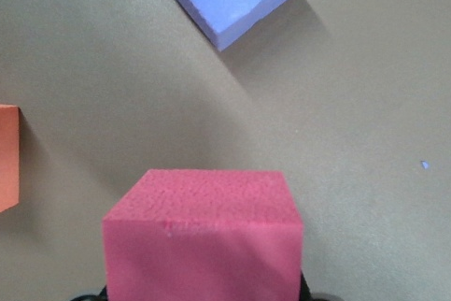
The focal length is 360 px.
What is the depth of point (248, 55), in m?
0.220
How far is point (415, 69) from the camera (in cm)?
22.3
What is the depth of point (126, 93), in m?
0.221
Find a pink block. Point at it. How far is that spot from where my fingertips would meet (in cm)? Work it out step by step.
Where the fingertips would meet: pixel (212, 283), depth ~ 16.4 cm
Pink block: pixel (202, 244), depth ~ 10.8 cm
Forward = object depth - fingertip depth = 10.8 - 16.4 = -5.6 cm
Right of the fingertips ~ 0.0 cm
Down from the fingertips ~ -3.3 cm
Total distance = sqrt(forward**2 + right**2 + down**2) = sqrt((-5.6)**2 + 0.0**2 + (-3.3)**2) = 6.5 cm
